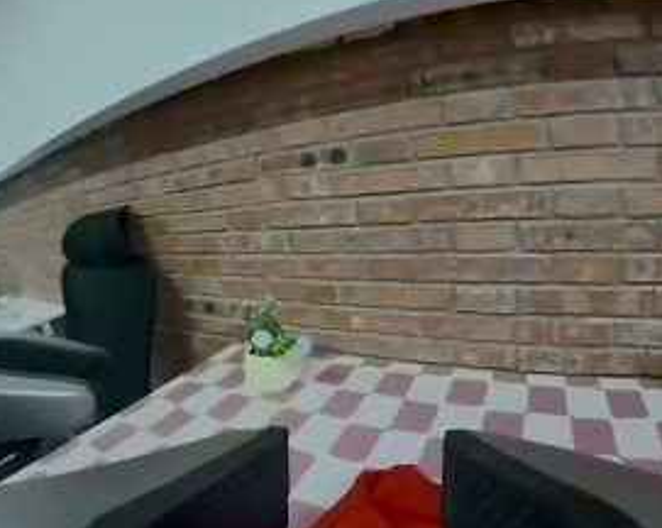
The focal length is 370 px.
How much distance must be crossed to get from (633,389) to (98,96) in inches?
54.90

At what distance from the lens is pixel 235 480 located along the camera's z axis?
0.244 feet

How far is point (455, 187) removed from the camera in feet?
2.08

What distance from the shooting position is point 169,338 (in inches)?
46.04

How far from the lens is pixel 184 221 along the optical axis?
3.293ft

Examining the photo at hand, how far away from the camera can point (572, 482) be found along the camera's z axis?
5.7 centimetres

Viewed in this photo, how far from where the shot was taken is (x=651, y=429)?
1.345 feet

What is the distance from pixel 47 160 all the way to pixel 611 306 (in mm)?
2010

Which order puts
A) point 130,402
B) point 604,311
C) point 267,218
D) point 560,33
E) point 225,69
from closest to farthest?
1. point 560,33
2. point 604,311
3. point 225,69
4. point 267,218
5. point 130,402

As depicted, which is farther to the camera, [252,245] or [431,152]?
[252,245]

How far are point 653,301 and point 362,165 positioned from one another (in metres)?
0.60

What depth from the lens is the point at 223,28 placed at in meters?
0.63

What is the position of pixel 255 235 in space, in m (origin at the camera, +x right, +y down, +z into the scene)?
(-0.184, -0.067, 0.888)

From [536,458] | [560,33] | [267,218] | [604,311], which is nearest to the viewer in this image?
[536,458]

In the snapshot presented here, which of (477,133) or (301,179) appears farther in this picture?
(301,179)

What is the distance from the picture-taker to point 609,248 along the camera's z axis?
52.3 cm

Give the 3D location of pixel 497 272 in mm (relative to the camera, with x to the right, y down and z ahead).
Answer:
(301, 17, 630)

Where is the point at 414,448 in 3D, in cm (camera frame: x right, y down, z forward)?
(11.9, 27.4, 50.7)

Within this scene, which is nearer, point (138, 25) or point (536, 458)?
point (536, 458)

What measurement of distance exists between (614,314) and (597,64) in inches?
16.89

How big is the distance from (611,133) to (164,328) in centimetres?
129.0

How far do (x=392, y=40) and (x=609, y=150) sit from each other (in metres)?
0.44

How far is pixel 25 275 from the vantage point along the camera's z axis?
1837mm
